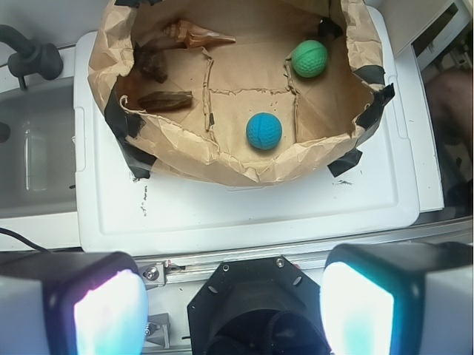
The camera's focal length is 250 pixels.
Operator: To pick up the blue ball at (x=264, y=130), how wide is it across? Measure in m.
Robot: Probably around 0.039 m.
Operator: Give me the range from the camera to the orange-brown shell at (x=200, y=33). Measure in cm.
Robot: Its depth is about 28.5 cm.
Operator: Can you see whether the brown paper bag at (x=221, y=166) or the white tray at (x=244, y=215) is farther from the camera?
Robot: The white tray is the more distant one.
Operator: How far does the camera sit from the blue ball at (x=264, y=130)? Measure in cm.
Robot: I'd say 26.2 cm.
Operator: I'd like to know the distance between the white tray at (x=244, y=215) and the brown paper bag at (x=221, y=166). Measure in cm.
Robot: Somewhere around 13.2 cm.
